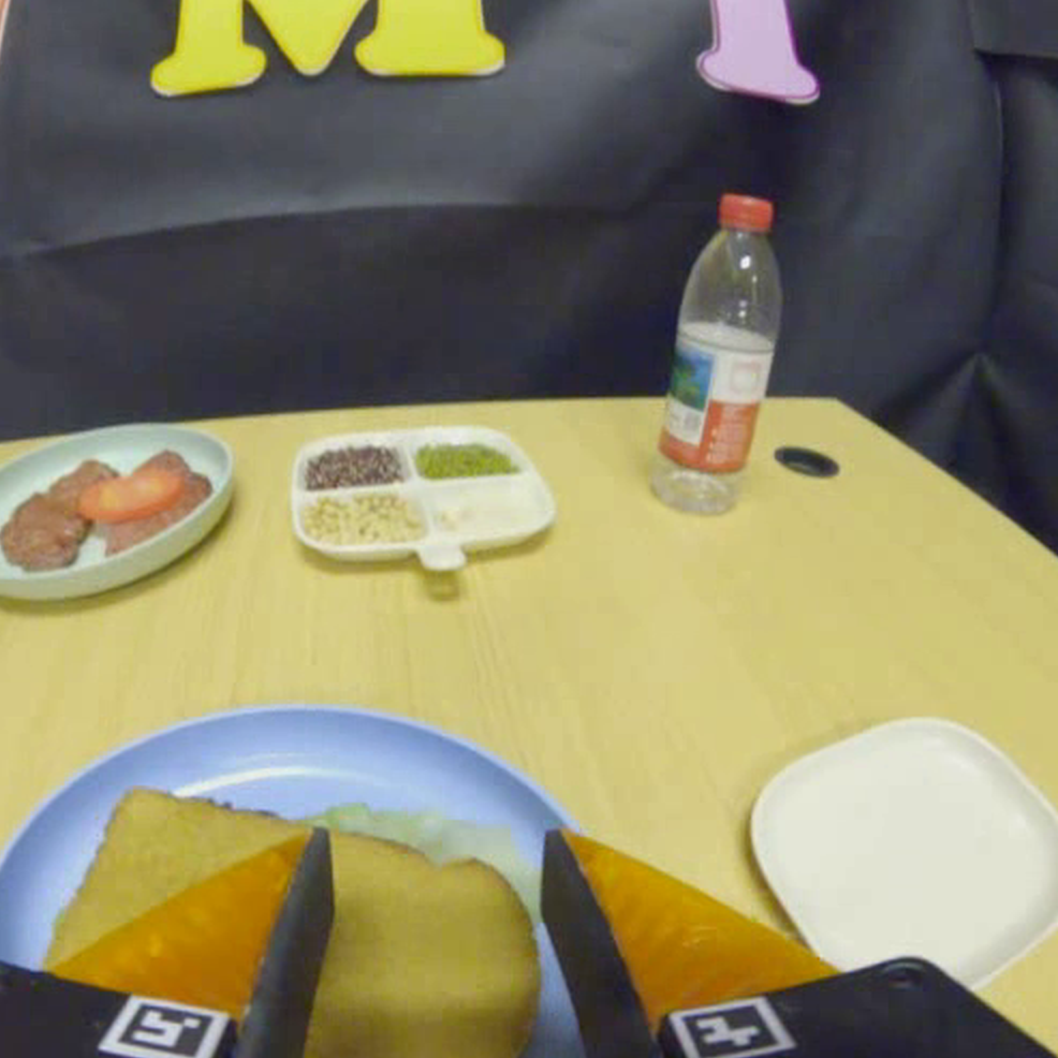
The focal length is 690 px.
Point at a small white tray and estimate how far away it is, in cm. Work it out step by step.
Location: (494, 509)
Opposite edges: (290, 506), (551, 492)
Size in the image = √((551 − 290)² + (506 − 492)²) = 261 px
Actual size ≈ 16.8 cm
Depth = focal length × actual size ÷ size in the image = 690 × 16.8 ÷ 261 = 44.4 cm
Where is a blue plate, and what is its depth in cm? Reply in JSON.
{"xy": [295, 760], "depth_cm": 25.1}
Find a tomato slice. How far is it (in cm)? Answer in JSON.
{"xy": [123, 498], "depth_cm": 41.4}
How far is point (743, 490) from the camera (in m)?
0.49
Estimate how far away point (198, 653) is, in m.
0.32
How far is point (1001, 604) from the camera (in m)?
0.35
